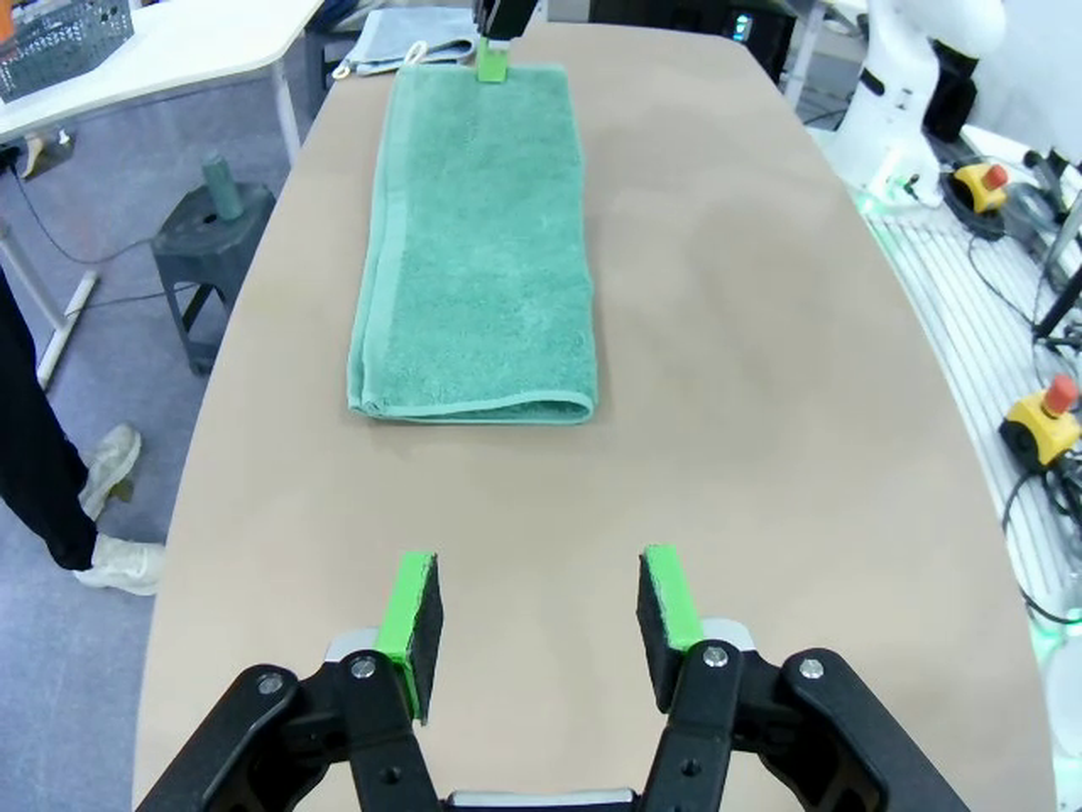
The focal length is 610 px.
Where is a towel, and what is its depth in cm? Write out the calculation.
Position in the image: (477, 237)
Opposite edges: (367, 244), (584, 244)
Size in the image = 584 - 367 = 217 px
Real size ≈ 18.1 cm
Depth = focal length * real size / size in the image = 610 * 18.1 / 217 = 50.9 cm
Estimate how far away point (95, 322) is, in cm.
161.5
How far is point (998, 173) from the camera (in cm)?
77.1
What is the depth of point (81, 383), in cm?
148.3
